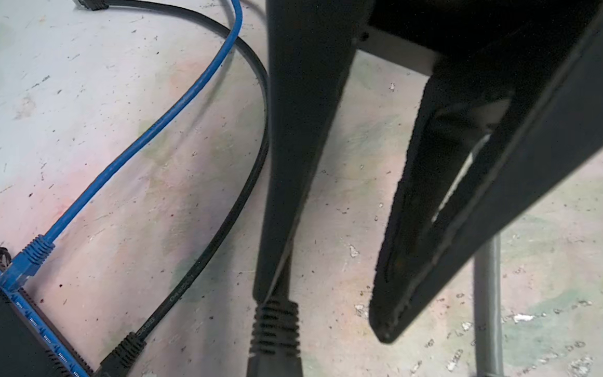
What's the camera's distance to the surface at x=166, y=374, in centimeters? I'd estimate 18.9 cm.
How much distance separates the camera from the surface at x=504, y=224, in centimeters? Roughly 7.5 cm.
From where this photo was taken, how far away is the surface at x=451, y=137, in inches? About 4.4 in.
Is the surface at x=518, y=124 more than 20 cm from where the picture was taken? no
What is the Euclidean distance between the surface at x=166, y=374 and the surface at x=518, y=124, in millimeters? I get 201 mm.
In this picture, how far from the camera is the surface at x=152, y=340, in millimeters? I'd say 199 mm.
